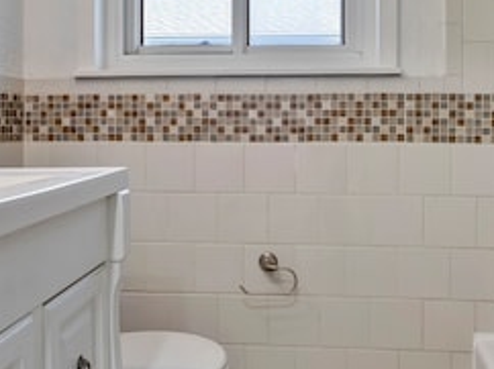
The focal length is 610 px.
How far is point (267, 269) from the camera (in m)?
1.895
